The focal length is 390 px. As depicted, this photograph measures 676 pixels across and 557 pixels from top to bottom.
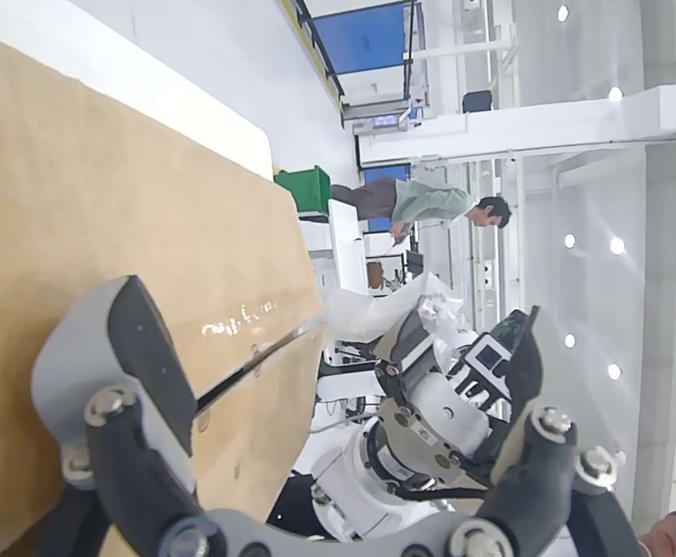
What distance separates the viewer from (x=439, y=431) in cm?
25.2

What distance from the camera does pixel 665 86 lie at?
12.214ft

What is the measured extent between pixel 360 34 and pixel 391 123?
6.331ft

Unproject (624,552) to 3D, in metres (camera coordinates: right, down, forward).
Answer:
(0.051, 0.049, 0.065)

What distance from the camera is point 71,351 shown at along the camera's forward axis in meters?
0.082

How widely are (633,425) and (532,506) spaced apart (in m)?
6.516

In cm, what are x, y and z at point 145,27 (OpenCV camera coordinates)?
(-73.1, -95.5, 144.9)

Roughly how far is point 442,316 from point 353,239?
1899 mm

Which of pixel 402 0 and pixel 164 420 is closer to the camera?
pixel 164 420

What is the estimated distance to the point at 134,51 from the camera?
388 millimetres

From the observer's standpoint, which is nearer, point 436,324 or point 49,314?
point 49,314

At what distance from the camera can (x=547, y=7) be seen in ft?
16.494

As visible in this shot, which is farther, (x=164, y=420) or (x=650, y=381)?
(x=650, y=381)

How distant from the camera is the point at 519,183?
5967mm

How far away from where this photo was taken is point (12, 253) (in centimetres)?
9.6

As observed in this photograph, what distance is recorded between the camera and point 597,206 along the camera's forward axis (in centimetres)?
518.4

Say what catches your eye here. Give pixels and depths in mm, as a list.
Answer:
- box (46, 183): 109 mm

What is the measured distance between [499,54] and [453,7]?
2.919ft
